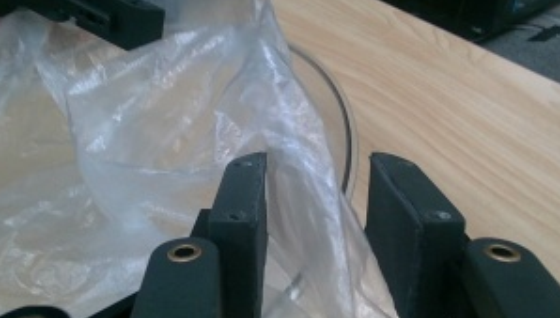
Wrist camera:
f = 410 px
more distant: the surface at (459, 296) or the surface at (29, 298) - The surface at (29, 298).
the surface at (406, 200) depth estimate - 7.8 cm.
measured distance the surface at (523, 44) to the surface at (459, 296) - 163.2 cm.
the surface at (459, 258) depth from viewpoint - 7.2 cm.
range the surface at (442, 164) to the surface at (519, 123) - 7.9 cm.
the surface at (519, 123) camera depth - 32.6 cm.
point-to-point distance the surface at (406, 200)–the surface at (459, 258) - 1.4 cm.
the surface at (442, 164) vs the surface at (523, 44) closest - The surface at (442, 164).
